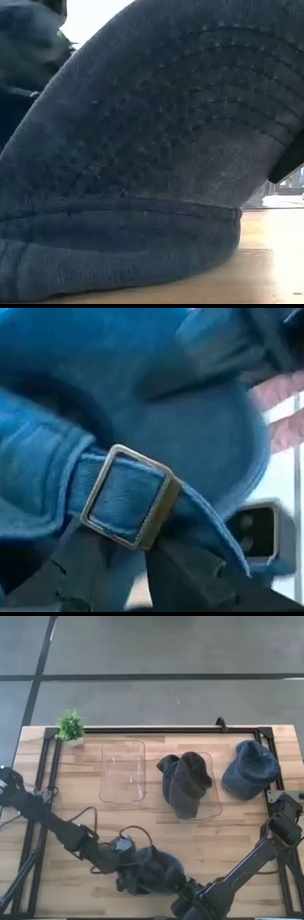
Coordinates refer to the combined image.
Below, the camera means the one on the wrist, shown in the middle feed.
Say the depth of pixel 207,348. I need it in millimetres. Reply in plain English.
Its depth is about 196mm.
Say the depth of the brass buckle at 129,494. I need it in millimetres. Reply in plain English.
Its depth is about 103mm.
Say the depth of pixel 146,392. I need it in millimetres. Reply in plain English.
Its depth is about 212mm.
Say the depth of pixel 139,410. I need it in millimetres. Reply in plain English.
Its depth is about 216mm.
